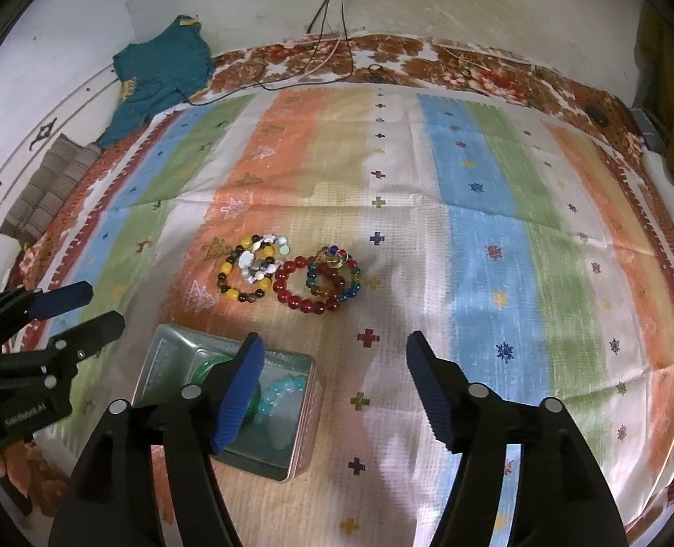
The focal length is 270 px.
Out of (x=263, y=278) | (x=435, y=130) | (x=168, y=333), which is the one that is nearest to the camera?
(x=168, y=333)

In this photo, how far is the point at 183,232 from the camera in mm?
328

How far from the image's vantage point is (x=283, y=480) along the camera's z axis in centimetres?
12.8

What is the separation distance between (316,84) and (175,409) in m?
0.69

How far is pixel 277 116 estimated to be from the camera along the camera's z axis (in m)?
0.47

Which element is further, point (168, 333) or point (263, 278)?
point (263, 278)

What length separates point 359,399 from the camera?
0.21 metres

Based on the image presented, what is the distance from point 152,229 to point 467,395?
1.394 feet

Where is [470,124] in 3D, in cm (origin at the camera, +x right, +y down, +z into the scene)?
(26.1, -29.3, 43.2)

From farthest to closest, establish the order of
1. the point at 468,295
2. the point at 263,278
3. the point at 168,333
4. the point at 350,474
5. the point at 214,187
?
the point at 214,187
the point at 263,278
the point at 468,295
the point at 168,333
the point at 350,474

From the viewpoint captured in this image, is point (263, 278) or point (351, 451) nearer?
point (351, 451)

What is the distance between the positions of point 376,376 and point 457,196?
0.830 ft

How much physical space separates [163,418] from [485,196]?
1.311 feet

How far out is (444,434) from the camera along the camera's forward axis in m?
0.07

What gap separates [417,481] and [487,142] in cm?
51.4

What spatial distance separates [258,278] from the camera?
10.96 inches

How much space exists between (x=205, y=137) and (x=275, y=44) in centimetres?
57.8

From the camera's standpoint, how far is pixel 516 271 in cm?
26.6

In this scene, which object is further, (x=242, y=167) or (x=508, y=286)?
(x=242, y=167)

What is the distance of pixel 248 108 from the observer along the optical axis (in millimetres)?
507

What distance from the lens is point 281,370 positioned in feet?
0.75

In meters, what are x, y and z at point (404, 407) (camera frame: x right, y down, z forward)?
(0.055, 0.110, 0.200)

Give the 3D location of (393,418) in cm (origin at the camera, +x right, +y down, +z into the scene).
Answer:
(4.5, 11.8, 19.6)
